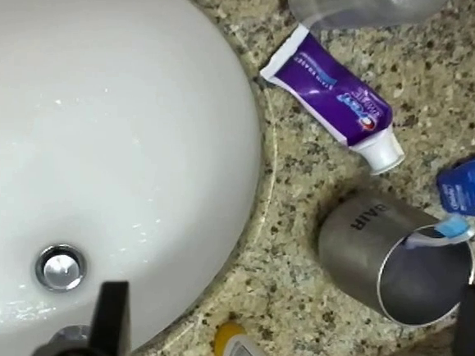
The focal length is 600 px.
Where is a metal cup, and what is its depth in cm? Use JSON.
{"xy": [408, 281], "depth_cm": 45.8}
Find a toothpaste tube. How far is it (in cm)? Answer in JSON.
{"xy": [303, 70], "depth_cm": 46.7}
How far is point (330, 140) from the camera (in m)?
0.506
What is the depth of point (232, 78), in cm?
49.1
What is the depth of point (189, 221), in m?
0.520
